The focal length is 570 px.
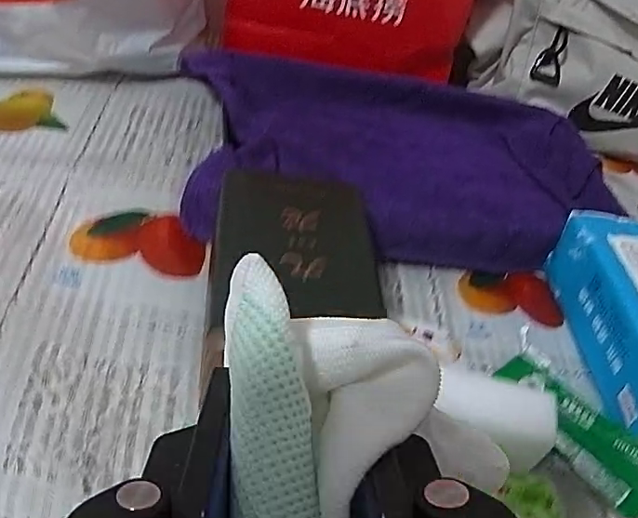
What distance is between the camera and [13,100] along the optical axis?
1.333 feet

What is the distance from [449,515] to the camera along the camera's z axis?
0.073m

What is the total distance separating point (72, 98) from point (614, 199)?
0.473 m

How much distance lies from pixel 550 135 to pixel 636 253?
21.4cm

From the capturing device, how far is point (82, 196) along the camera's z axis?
34.8cm

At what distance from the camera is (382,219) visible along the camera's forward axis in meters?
0.345

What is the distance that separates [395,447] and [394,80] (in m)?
0.462

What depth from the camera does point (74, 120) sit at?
1.331ft

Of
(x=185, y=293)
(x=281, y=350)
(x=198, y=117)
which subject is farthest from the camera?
(x=198, y=117)

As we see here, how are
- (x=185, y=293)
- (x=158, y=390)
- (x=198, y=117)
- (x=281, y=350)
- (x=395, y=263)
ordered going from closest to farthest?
(x=281, y=350) → (x=158, y=390) → (x=185, y=293) → (x=395, y=263) → (x=198, y=117)

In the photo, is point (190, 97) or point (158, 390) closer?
point (158, 390)

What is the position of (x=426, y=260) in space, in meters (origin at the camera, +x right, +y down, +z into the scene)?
(0.070, 0.001, 0.367)

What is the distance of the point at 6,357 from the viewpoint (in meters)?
0.250

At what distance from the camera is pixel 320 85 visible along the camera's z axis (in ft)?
1.610

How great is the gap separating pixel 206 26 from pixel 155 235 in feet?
1.023

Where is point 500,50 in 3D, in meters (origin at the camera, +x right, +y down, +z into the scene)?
(0.193, -0.216, 0.549)

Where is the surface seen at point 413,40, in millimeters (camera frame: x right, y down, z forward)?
(92, -207, 512)

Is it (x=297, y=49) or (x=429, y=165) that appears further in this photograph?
(x=297, y=49)

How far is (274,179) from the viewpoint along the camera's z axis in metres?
0.304

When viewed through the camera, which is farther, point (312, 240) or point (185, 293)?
point (185, 293)

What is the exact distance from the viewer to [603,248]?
0.342 m

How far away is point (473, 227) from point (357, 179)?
10.3 centimetres

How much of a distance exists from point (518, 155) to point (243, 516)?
19.69 inches
